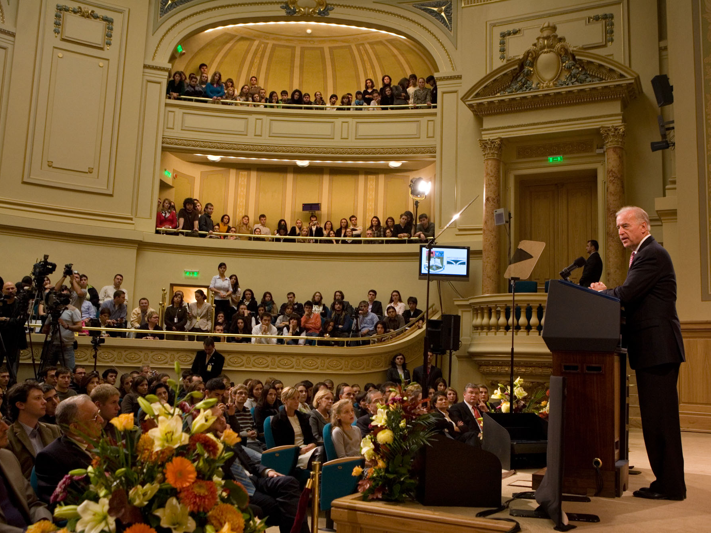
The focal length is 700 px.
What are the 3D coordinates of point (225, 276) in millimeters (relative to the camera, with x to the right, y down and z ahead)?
(-2251, 180, 12086)

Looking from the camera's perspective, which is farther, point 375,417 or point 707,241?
point 707,241

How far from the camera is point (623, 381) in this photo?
316 cm

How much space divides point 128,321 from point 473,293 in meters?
5.69

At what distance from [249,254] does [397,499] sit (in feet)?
34.0

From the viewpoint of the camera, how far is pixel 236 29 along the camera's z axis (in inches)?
569

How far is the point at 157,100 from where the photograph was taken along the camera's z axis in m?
13.0

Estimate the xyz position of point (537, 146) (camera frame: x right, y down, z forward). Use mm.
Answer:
(3088, -2041, 11932)

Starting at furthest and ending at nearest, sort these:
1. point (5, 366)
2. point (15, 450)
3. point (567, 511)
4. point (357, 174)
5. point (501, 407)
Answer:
point (357, 174) → point (5, 366) → point (501, 407) → point (15, 450) → point (567, 511)

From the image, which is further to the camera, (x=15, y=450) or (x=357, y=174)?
(x=357, y=174)

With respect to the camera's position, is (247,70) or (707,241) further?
(247,70)

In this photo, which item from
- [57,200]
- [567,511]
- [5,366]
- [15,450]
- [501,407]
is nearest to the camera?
[567,511]

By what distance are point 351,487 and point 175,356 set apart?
6294mm

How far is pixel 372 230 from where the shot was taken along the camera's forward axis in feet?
43.4

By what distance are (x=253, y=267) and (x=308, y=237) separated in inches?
46.1

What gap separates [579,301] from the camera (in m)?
2.88

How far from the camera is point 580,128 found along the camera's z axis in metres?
11.1

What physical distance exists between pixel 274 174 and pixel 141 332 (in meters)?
6.25

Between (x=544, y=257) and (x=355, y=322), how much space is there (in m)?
3.70

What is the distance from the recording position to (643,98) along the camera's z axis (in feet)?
35.9

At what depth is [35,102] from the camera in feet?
38.7

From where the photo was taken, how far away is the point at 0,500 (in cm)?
258

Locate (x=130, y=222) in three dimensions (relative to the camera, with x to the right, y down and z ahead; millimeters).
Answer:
(-3977, -784, 12310)
